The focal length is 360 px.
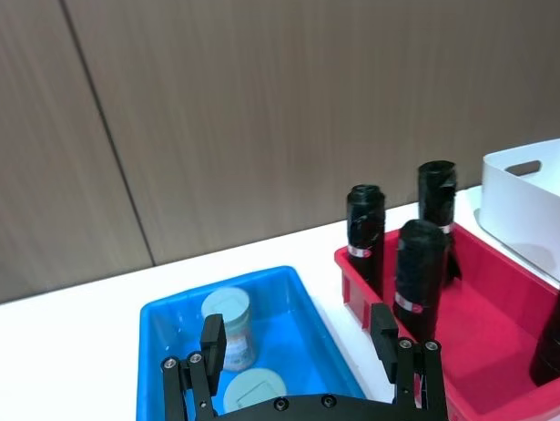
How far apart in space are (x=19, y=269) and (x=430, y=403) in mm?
562

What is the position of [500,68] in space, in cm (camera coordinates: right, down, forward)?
(37.2, -23.9, 59.1)

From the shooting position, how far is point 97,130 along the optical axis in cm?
45.4

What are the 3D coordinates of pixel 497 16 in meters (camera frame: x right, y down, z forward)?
(0.339, -0.302, 0.545)

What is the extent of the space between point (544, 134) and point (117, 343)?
0.825 metres

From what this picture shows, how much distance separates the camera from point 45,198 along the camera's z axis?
18.59 inches

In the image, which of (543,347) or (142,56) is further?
(142,56)

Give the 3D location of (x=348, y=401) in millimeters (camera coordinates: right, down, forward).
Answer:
(24, 68, 129)

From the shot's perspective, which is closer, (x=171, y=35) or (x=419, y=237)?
(x=419, y=237)

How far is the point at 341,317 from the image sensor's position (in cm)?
44.5

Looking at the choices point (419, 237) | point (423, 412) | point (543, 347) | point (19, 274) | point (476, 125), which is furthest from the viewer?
point (476, 125)

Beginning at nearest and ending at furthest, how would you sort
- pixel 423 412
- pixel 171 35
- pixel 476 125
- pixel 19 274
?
pixel 423 412, pixel 171 35, pixel 19 274, pixel 476 125

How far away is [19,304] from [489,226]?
71.1 centimetres

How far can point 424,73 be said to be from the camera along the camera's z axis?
0.554m

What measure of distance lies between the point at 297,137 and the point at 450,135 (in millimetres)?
288

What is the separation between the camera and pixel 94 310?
19.44 inches

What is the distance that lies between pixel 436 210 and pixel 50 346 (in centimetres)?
49.5

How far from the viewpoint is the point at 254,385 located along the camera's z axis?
0.919 ft

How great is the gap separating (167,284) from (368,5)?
0.485 metres

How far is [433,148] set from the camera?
62.7cm

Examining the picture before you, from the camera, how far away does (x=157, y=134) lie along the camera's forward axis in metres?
0.478

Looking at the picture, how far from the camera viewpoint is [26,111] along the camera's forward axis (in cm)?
42.1

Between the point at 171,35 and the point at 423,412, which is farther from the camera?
the point at 171,35
